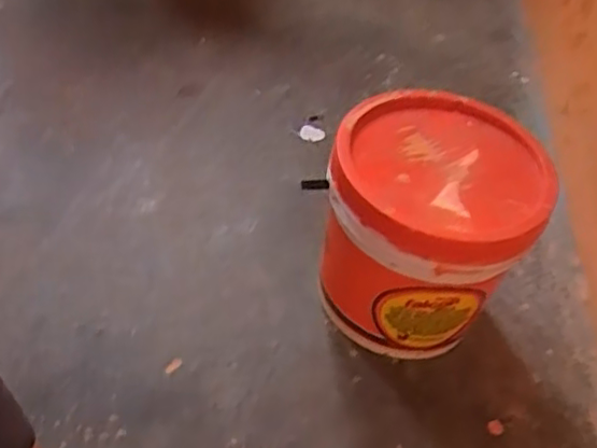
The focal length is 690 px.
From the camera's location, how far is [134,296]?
2.312ft

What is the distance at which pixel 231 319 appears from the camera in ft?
2.324

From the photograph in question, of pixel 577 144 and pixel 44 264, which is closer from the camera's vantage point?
pixel 44 264

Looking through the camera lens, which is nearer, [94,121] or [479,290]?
[479,290]

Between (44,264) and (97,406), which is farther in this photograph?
(44,264)

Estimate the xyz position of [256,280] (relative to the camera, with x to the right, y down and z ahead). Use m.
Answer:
(-0.045, 0.061, 0.745)

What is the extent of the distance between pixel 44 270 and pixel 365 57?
1.734 feet

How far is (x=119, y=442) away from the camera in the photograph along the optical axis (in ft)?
1.989

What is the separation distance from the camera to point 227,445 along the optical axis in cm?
61.8

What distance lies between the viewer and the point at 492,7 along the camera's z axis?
1.054m

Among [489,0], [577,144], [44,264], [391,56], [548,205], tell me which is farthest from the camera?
[489,0]

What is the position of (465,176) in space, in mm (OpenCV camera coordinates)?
(143, -41, 605)

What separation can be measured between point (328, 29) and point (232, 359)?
1.864 ft

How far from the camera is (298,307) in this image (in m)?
0.721

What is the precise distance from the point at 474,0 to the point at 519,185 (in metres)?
0.568

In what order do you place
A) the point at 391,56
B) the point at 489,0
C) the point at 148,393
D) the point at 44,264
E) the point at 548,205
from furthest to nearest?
the point at 489,0 > the point at 391,56 > the point at 44,264 > the point at 148,393 > the point at 548,205

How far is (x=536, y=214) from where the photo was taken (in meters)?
0.571

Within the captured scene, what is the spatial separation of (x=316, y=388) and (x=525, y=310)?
24.9 centimetres

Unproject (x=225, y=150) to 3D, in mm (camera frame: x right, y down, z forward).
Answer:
(-92, -93, 869)

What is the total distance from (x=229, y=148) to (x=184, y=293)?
228mm

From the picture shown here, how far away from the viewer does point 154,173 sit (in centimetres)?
81.7

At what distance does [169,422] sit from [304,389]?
131 millimetres

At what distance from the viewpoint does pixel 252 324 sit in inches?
27.76
